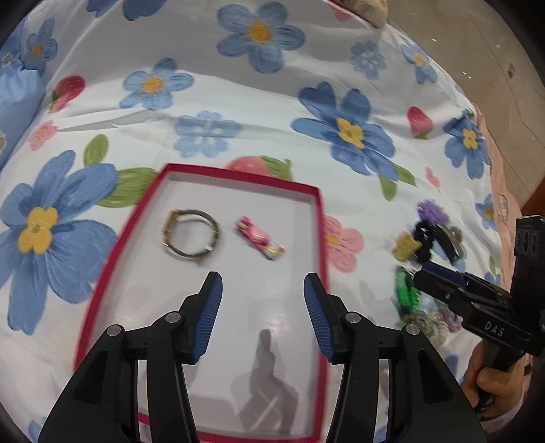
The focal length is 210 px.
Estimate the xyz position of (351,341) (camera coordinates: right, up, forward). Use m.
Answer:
(0.032, -0.042, 0.062)

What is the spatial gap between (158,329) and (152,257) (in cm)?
15.3

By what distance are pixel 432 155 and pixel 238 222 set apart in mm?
637

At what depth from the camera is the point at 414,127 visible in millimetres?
441

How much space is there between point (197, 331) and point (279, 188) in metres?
0.227

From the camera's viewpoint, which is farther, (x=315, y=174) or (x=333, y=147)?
(x=333, y=147)

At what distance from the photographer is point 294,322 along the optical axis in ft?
0.602

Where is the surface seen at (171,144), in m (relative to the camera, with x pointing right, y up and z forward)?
(-0.145, 0.127, 0.296)

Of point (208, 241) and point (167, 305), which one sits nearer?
point (167, 305)

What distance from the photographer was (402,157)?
441 mm

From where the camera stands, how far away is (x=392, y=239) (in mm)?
276

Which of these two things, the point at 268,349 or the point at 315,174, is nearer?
the point at 268,349

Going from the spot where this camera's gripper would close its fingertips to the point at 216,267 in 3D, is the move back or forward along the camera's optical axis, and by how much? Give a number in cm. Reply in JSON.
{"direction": "forward", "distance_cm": 7.7}

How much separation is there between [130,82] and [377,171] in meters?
0.533

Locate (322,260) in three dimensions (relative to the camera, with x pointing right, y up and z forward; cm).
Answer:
(6.1, -3.7, 20.8)

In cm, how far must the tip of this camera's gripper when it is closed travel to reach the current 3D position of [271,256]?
9.2

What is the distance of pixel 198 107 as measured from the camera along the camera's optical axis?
1.046ft

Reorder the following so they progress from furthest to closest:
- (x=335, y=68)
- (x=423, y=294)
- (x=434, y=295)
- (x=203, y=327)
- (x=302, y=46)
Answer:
1. (x=335, y=68)
2. (x=302, y=46)
3. (x=423, y=294)
4. (x=434, y=295)
5. (x=203, y=327)

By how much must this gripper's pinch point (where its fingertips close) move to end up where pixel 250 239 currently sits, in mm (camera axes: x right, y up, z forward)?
(-13, 19, 98)

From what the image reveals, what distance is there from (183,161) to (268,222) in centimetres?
16.2

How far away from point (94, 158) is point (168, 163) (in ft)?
0.444

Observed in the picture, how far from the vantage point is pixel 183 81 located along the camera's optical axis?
31.0cm

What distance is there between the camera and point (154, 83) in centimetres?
29.1

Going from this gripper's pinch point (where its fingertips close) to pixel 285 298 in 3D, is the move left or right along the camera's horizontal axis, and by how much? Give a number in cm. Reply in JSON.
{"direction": "right", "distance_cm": 2.3}

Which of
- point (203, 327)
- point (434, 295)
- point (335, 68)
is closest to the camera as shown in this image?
point (203, 327)

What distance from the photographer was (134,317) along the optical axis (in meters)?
0.157

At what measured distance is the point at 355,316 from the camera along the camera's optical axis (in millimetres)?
73
